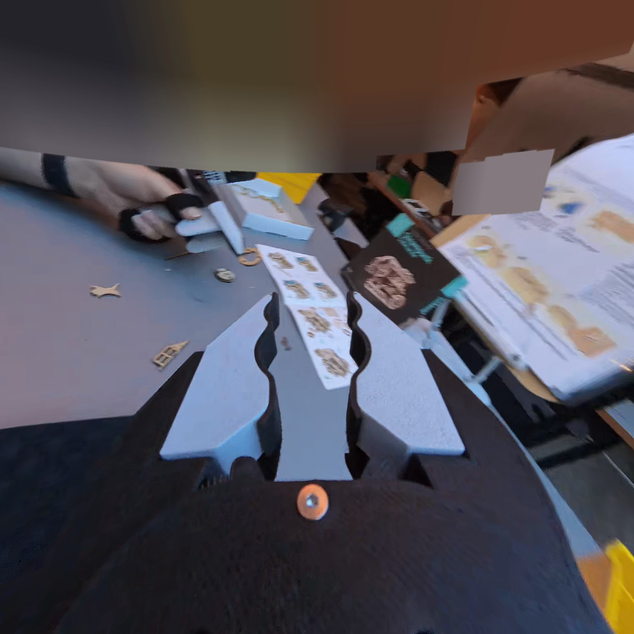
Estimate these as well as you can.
Depth estimate for the black box at (401, 274), please.
Options: 1957 mm | 981 mm | 3902 mm | 492 mm
-> 492 mm
How much distance separates the camera from the propped manual at (548, 274)?
Options: 406 mm | 286 mm | 576 mm
-> 406 mm
Given 200 mm, is the spot at (117, 281) nearer the camera than that?
Options: Yes | No
-> No
Tell me the distance between the camera and the spot at (94, 467).
Options: 26 mm | 91 mm | 48 mm | 173 mm
-> 173 mm
